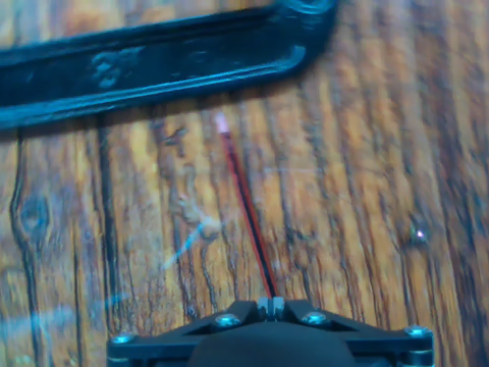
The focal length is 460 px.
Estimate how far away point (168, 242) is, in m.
0.298
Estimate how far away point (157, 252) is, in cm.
29.8
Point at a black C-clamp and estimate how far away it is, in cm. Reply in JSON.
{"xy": [34, 85], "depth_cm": 28.2}
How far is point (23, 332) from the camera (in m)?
0.296
